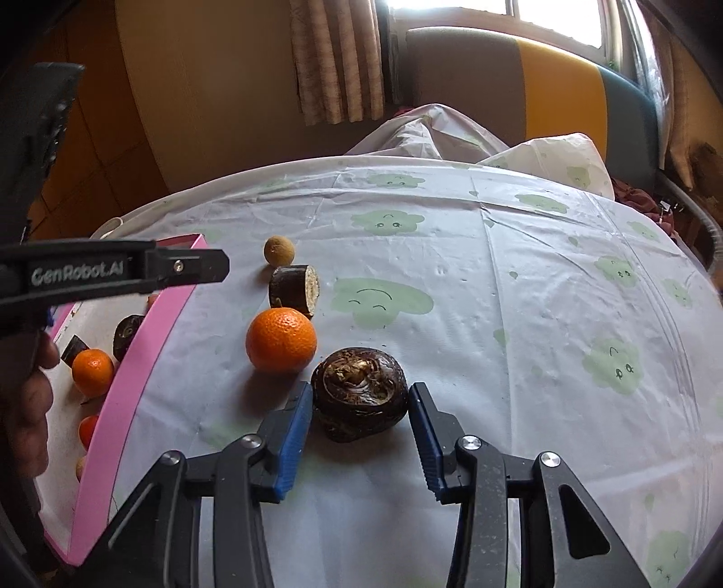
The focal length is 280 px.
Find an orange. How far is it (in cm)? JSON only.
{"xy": [279, 338], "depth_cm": 13.4}
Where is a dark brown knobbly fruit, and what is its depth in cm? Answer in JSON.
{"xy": [360, 384], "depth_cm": 11.7}
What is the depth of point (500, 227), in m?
0.23
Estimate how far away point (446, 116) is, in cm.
52.5
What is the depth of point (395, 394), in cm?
11.6
